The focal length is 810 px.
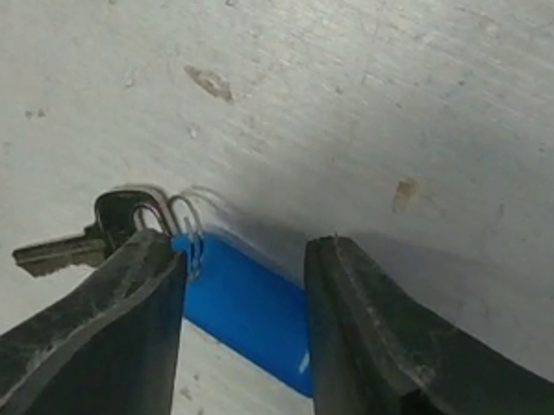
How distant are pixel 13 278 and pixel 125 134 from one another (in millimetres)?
60

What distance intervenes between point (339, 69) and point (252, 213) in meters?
0.036

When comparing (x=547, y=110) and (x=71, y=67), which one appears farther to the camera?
(x=71, y=67)

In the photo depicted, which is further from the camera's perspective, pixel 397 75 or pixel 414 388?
pixel 397 75

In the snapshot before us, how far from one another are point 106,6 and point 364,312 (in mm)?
90

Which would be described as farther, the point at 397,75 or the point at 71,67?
the point at 71,67

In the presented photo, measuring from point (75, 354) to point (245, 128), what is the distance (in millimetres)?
76

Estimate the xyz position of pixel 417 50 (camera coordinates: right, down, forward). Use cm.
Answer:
(2.3, -2.6, 13.2)

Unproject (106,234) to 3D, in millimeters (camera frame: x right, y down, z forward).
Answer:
(-37, 6, 177)

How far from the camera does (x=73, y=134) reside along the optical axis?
0.575 feet

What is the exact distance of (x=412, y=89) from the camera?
134mm

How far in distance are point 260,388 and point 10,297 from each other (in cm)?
7.3

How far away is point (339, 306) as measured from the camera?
0.104 metres

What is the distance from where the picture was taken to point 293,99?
0.479 feet

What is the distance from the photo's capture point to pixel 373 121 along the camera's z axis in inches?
5.52

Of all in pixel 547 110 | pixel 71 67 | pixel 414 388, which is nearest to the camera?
pixel 414 388

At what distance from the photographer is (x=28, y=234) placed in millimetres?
194

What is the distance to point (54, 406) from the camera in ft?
0.231

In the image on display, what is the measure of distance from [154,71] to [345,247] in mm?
55

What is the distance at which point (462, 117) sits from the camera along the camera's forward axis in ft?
0.435

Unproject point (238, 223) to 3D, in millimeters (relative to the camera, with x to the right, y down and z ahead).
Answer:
(-8, 3, 163)

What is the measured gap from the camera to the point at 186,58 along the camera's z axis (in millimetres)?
153

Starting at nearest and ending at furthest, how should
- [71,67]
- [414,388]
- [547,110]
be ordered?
[414,388]
[547,110]
[71,67]
